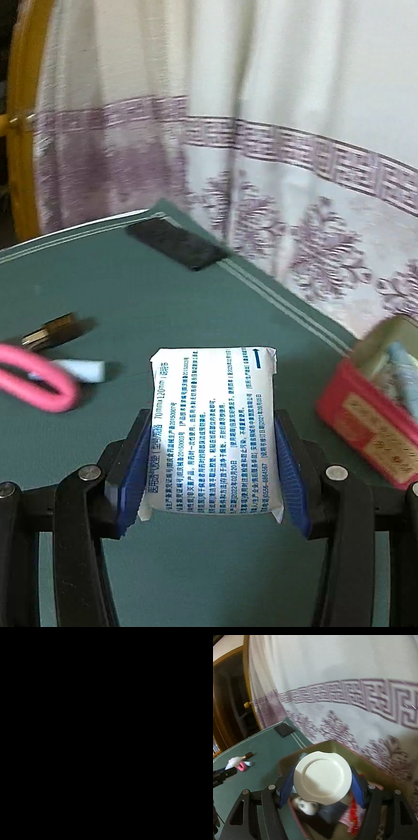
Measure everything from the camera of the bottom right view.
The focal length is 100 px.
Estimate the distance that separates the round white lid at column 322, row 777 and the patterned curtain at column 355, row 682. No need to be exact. ~14 centimeters
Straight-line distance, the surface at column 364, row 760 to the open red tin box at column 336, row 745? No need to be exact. ~11 centimeters
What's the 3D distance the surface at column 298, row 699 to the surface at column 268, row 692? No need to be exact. ~43 centimeters
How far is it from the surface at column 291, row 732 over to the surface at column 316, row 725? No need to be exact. ~22 centimeters
